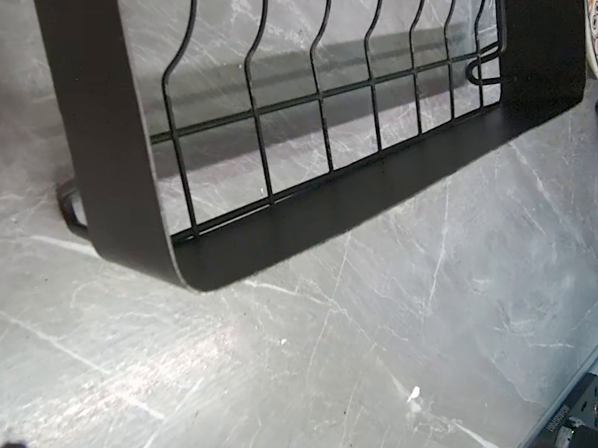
Pick the nearer of pixel (445,265) and pixel (227,33).
A: pixel (445,265)
B: pixel (227,33)
Answer:
B
In this picture, how far from the camera is pixel (250,317)?
A: 398 mm
B: 229 mm
Answer:
B
the depth at pixel (404,442)?
A: 529 mm
B: 327 mm
Answer:
B
How long would a straight line from pixel (250,317) to pixel (443,59) be?
A: 638 mm
B: 194 mm
C: 352 mm
D: 1157 mm
Answer:
B
Could you tell me how far apart pixel (227,33) and pixel (275,62) really are?
A: 27 mm
B: 57 mm
Answer:
A
Checking: how far is pixel (404,442) from pixel (445,265)?
A: 155 mm
B: 222 mm
C: 108 mm
Answer:
C
